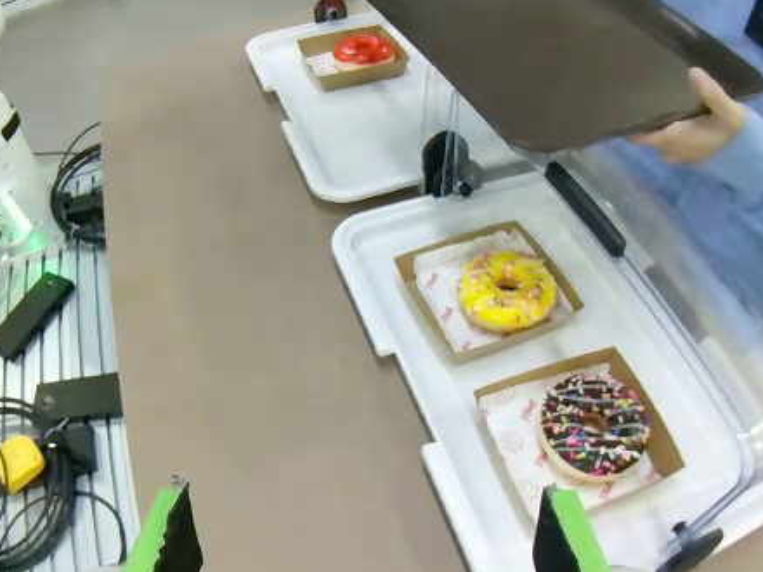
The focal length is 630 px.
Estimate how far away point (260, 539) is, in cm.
48.4
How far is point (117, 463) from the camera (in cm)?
69.8
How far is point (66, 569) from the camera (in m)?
0.618
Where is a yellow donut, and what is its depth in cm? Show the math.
Location: (505, 288)
Edge pixels: (458, 292), (555, 292)
Size in pixels = 555 − 458 = 97 px
Physical size ≈ 9.4 cm
Depth = focal length × physical size / size in pixels = 630 × 9.4 / 97 = 61.1 cm
